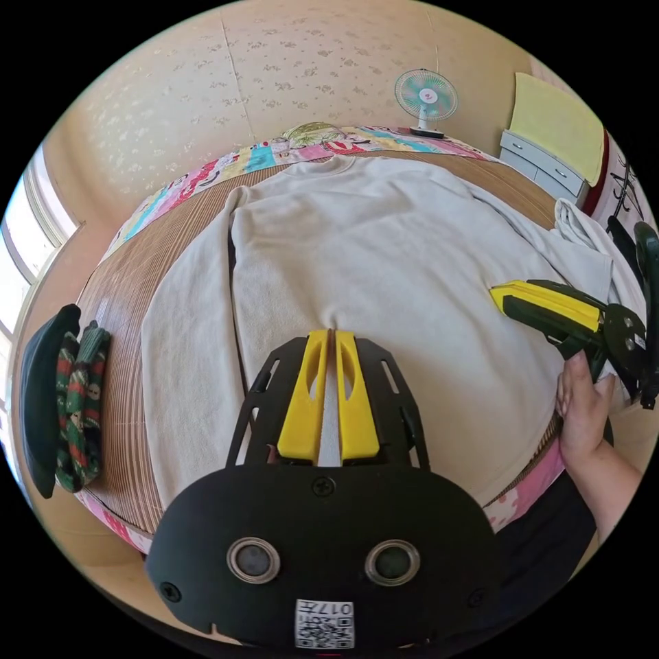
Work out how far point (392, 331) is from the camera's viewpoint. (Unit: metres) 0.167 metres.
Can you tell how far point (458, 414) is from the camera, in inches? 5.1 inches.
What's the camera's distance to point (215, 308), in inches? 7.2 inches.
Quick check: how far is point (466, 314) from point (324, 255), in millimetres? 168 millimetres.
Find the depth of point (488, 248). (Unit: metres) 0.207 metres.
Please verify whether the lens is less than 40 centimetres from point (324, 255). Yes.
